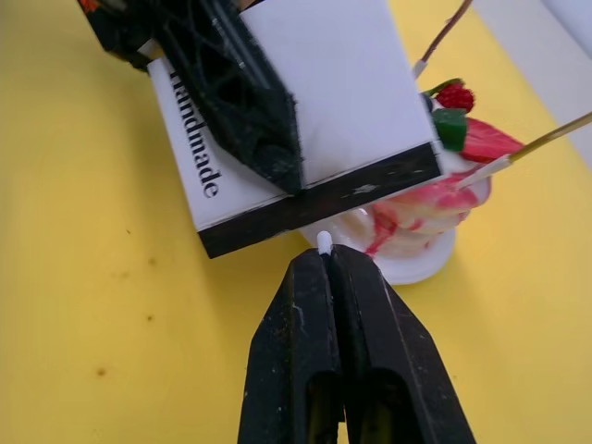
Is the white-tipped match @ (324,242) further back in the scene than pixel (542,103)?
nope
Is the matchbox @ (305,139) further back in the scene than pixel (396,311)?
yep
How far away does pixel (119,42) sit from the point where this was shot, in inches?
5.0 inches
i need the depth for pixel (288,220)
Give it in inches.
4.5 inches
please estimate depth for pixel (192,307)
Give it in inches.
6.9 inches
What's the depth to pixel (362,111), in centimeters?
11.1 centimeters
